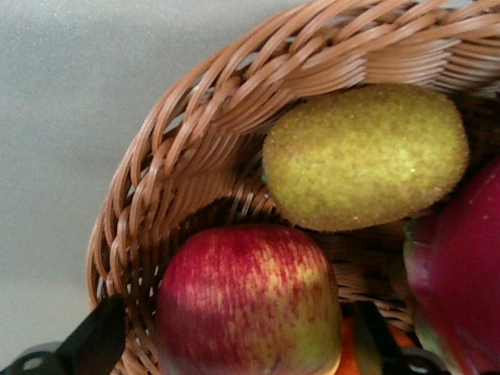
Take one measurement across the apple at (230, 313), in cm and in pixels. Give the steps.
True size ≈ 6.6 cm
Edges: (156, 323), (338, 301)
Apparent size = √((338 − 156)² + (323 − 301)²) = 183 px
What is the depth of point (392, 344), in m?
0.12
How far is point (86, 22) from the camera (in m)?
0.17
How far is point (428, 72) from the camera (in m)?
0.13
